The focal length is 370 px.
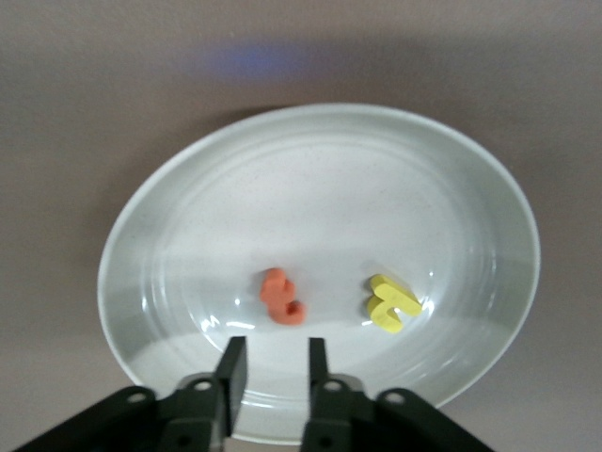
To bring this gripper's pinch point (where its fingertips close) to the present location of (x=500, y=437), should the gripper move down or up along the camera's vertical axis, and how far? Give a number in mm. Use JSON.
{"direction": "down", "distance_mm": 103}

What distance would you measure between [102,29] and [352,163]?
102 millimetres

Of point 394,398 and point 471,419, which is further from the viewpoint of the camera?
point 471,419

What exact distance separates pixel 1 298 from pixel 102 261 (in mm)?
81

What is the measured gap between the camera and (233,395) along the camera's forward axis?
0.130 metres

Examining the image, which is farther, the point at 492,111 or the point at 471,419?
the point at 471,419

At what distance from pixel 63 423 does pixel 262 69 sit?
0.423 ft

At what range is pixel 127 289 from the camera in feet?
0.521

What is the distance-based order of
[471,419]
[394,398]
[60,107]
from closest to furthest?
[394,398] → [60,107] → [471,419]

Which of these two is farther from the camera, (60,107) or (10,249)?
(10,249)

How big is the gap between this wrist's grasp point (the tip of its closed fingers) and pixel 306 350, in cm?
4.6

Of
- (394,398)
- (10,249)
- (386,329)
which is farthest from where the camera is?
(386,329)

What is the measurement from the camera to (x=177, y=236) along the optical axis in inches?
6.26

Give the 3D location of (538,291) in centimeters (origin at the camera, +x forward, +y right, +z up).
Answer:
(20.5, 13.4, -3.6)

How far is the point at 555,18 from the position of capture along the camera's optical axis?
0.135m

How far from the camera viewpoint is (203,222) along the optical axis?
0.521ft

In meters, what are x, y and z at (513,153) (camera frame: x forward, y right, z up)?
(0.161, 0.093, 0.033)

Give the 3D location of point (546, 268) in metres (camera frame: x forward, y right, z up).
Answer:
(0.197, 0.132, -0.023)

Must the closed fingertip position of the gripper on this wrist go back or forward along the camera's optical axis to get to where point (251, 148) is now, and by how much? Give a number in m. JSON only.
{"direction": "back", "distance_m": 0.025}

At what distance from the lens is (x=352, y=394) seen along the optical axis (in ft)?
0.377

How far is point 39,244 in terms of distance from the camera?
0.162m

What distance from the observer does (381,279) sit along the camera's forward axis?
183 millimetres

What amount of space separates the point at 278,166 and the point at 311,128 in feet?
0.072

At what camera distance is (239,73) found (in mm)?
135

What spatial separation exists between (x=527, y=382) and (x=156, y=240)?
0.255 meters

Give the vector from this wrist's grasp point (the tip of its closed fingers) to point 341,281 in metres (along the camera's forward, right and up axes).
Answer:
(0.020, 0.030, 0.033)
